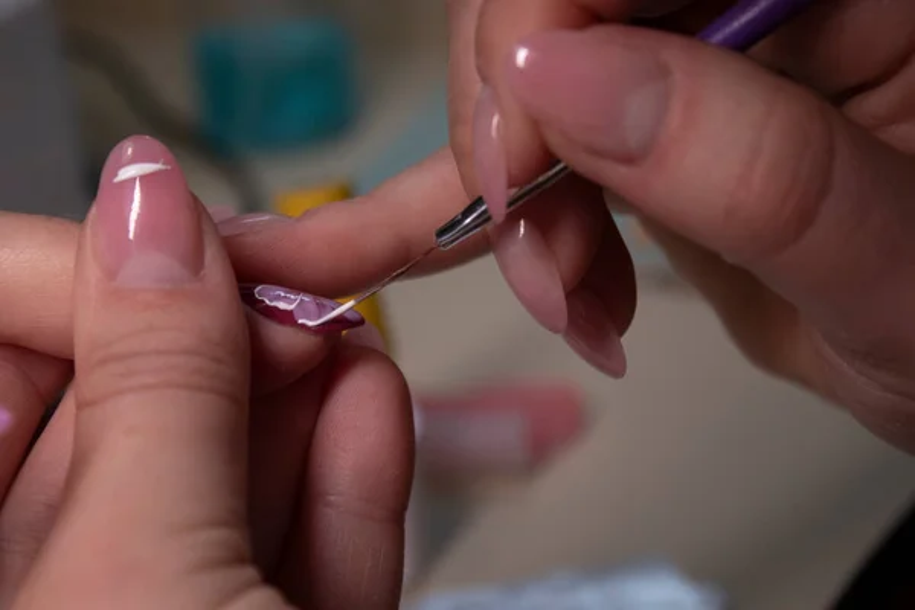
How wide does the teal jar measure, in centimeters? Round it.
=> ~6 centimeters
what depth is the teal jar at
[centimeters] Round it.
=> ~56 centimeters
